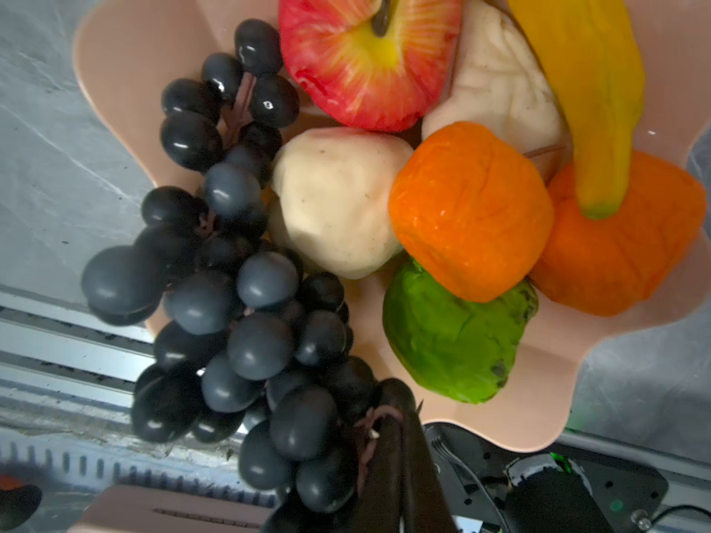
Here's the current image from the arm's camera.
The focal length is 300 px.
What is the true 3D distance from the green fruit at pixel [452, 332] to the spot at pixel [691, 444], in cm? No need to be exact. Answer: Looks like 26 cm.
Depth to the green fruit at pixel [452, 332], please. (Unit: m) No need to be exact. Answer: Depth: 0.11 m.
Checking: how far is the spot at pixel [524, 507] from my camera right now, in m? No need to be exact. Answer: 0.19 m or so.
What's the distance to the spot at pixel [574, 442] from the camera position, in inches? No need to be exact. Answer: About 8 in from the camera.
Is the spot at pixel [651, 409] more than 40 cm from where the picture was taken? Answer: No.
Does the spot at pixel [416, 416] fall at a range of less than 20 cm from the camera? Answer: Yes.
